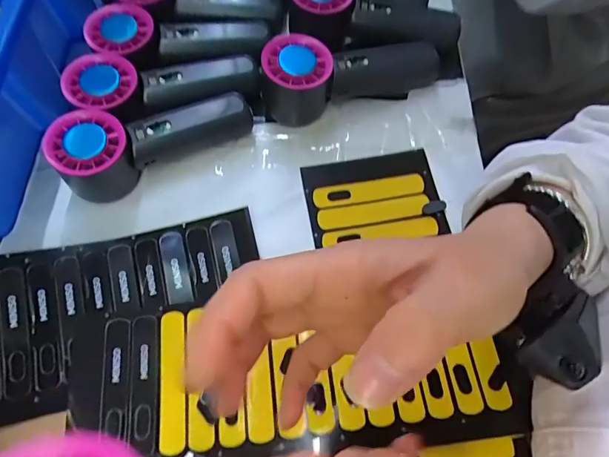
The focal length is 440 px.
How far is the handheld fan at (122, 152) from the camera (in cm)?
35.7
